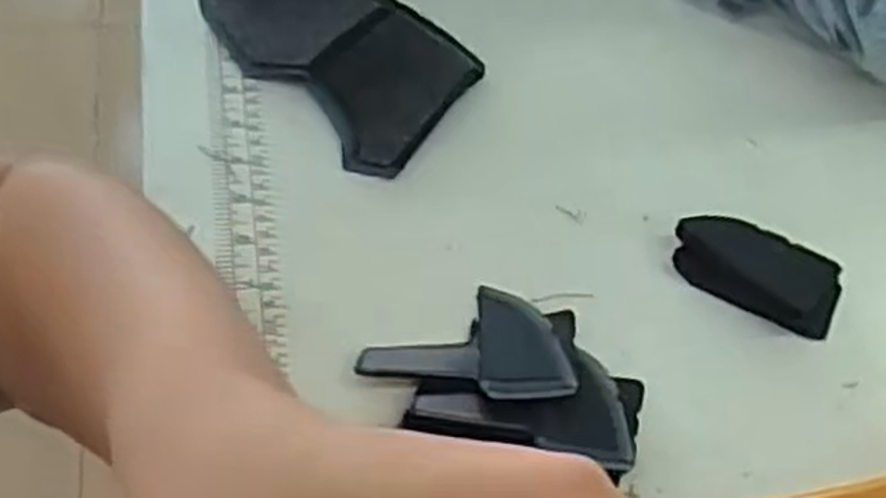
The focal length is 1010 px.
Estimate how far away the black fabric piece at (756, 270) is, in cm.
44.8
